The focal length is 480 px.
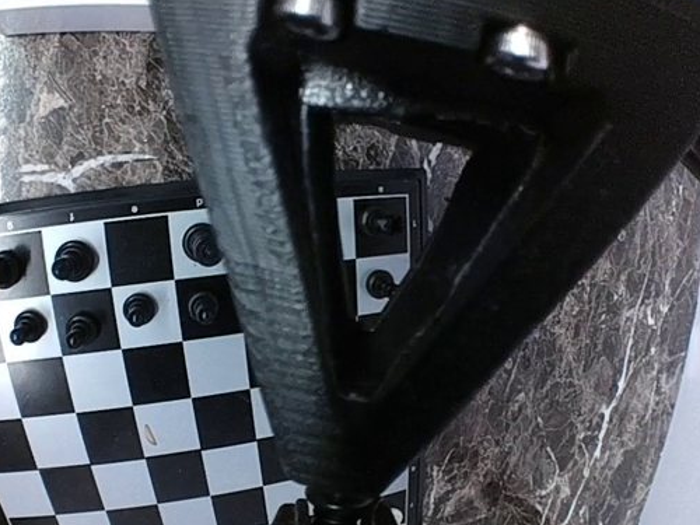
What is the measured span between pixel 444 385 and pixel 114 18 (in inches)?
8.61

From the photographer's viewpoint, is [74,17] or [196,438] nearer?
[74,17]

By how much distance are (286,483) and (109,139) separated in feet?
0.704

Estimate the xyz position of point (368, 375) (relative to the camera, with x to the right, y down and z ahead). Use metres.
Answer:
(0.003, 0.016, 0.067)

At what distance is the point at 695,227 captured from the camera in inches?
16.14

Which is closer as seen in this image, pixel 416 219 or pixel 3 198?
pixel 3 198

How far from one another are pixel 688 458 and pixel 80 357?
0.635 m

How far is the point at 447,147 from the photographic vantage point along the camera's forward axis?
28.5 cm

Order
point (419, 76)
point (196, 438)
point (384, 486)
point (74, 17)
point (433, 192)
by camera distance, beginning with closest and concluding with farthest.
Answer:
point (419, 76), point (384, 486), point (74, 17), point (196, 438), point (433, 192)

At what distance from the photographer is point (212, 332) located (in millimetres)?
232

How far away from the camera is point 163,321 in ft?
0.727

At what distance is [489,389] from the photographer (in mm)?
328

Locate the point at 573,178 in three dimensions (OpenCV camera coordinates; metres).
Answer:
(0.025, -0.009, 0.049)

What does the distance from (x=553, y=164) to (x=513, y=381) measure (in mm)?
318

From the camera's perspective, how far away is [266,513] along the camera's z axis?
259mm

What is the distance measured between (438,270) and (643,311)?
0.421 m

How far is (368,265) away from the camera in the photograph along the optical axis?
0.848ft

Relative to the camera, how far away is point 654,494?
19.53 inches

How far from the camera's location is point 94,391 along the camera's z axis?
0.213 metres

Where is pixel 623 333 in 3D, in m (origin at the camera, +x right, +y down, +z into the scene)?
(0.248, 0.062, 0.383)

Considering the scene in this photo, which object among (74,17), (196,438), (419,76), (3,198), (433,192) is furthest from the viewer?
(433,192)

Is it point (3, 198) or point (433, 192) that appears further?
point (433, 192)
